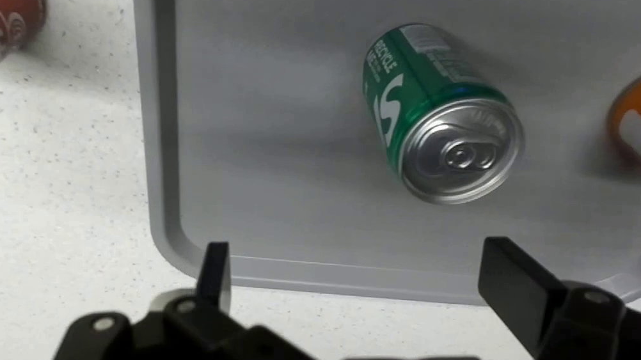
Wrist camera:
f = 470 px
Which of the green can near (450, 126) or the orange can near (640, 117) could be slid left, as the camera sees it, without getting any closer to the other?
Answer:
the green can
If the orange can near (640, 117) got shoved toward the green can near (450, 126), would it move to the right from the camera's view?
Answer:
no
